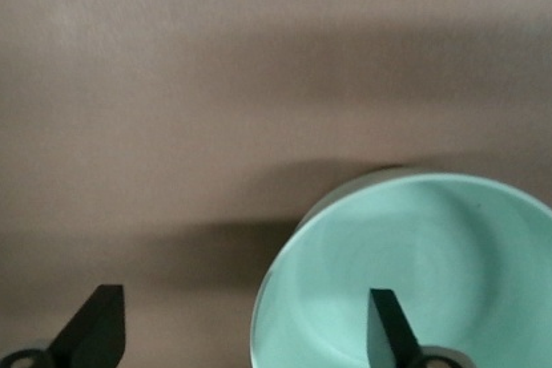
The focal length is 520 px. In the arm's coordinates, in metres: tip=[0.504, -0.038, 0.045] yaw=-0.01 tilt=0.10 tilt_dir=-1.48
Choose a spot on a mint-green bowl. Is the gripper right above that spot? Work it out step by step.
Mint-green bowl: pixel (494, 278)
Going straight down, the gripper lands at: (252, 258)
Offset right in the picture ≈ 0.100 m
Offset up in the picture ≈ -0.010 m
Picture right, in the arm's axes = (cos(yaw), sin(yaw)) = (cos(-0.01), sin(-0.01)) = (1.000, -0.010)
Picture up, in the arm's axes = (-sin(yaw), cos(yaw)) = (0.010, 1.000)
Move = offset right × picture right + offset up × picture up = 0.100 × (1.000, -0.010) + (-0.010) × (0.010, 1.000) = (0.100, -0.011) m
Goal = tip + move = (0.504, -0.038) + (0.100, -0.011) = (0.604, -0.049) m
Distance to move = √(0.100² + (-0.011)²) = 0.101 m
Lined up (within 0.02 m)? 0.101 ≥ 0.02, so no
